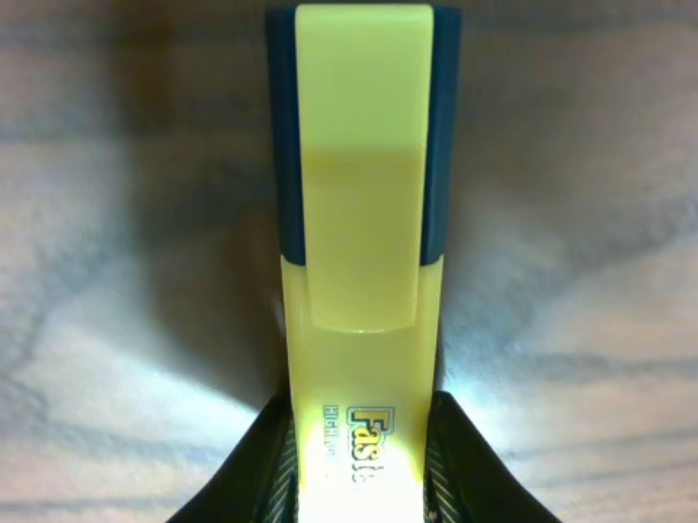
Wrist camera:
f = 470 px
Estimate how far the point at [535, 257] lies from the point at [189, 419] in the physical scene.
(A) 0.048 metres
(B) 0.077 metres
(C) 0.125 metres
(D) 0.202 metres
B
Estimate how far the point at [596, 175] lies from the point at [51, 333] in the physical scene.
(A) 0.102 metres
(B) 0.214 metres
A
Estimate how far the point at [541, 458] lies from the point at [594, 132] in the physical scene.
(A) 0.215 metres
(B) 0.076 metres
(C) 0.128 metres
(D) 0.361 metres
B
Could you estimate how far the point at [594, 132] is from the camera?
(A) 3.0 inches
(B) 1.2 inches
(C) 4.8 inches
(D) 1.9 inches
A
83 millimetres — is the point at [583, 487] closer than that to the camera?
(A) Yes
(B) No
B
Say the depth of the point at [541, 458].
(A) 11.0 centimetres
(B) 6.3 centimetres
A
